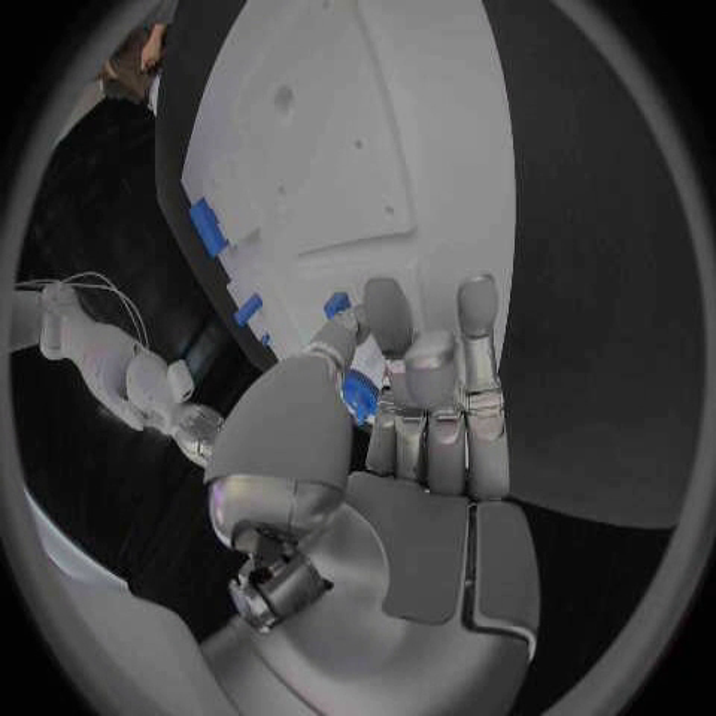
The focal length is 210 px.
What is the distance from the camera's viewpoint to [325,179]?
3.89 inches

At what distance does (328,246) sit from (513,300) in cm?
12.5

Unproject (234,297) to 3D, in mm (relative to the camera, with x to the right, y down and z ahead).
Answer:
(-210, -83, 295)

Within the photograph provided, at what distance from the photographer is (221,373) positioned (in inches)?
44.08

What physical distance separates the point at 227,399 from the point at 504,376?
148.4cm

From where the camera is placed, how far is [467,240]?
0.287 ft

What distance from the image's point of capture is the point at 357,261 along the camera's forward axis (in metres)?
0.134

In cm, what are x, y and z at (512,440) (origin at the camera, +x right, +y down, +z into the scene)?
(14.8, 6.3, 15.7)

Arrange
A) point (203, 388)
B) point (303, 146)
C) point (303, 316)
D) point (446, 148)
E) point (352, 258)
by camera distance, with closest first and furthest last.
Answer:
point (446, 148) → point (303, 146) → point (352, 258) → point (303, 316) → point (203, 388)

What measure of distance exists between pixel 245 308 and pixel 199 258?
0.317m

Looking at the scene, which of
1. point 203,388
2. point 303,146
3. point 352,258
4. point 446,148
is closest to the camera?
point 446,148

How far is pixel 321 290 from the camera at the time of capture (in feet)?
0.552

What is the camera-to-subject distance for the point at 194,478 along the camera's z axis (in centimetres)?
94.1

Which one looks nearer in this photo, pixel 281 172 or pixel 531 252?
pixel 531 252

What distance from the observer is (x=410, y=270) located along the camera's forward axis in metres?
0.107

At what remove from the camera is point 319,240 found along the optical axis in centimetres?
13.1

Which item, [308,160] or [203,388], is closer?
[308,160]

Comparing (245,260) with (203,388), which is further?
(203,388)

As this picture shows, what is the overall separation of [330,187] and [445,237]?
2.72 inches

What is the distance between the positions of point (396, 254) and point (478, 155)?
0.064m

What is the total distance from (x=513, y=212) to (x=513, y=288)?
0.112ft

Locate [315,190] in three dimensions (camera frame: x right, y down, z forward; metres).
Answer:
(-0.028, -0.084, 0.107)

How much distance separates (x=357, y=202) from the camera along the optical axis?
0.325ft
